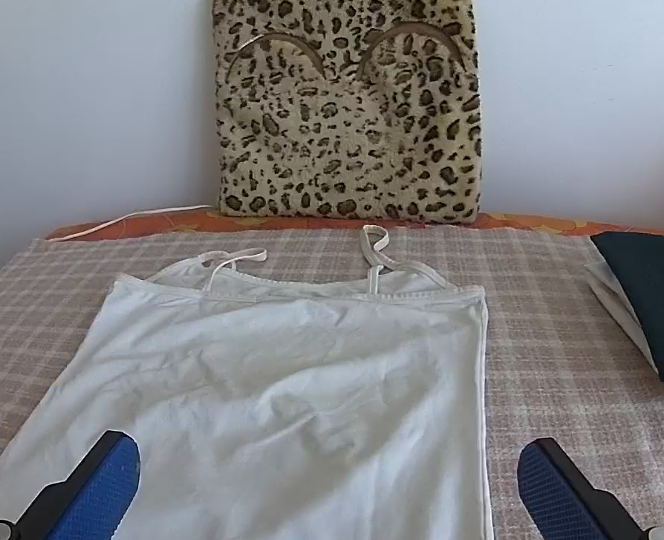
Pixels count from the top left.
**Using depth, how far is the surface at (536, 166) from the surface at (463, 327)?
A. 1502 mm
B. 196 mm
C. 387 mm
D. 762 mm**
C.

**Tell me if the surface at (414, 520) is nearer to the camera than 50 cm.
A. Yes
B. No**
A.

